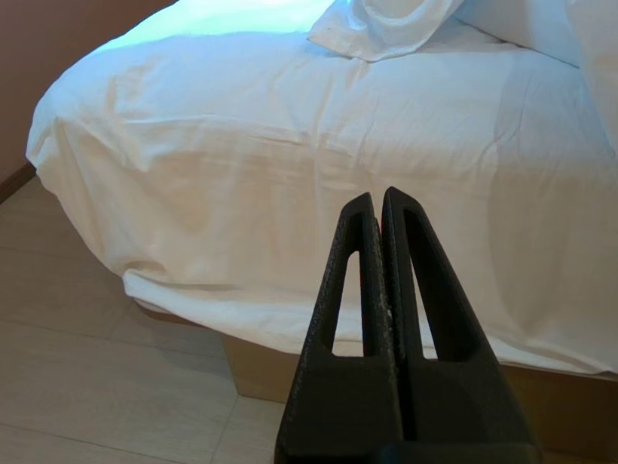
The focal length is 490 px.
Report the depth value at the surface at (492, 118). Answer in centimetres. Tell me briefly. Answer: Roughly 43.8 cm from the viewpoint.
Can you tell how far the surface at (8, 238) is from the camera in centimetres? Tell me briefly. Answer: About 127.4 cm.
Judging from the image, how far is the surface at (594, 152) from the surface at (472, 155) in centimetres? Tell me briefly. Answer: roughly 10.2 cm
Who's closer to the camera, the surface at (607, 269) or the surface at (197, 249)? Tell me briefly. Answer: Should be the surface at (607, 269).
Which is at a greater distance from the camera, the surface at (472, 155) or the surface at (20, 142)? Answer in a sentence. Answer: That would be the surface at (20, 142).
Camera-to-surface at (594, 152) range in centimetres? Tell me briefly. Answer: 40.9 cm or so.
Quick check: how far is the surface at (492, 118) from the surface at (197, 249) in centimetres? Answer in a sentence. Answer: My estimate is 35.0 cm.
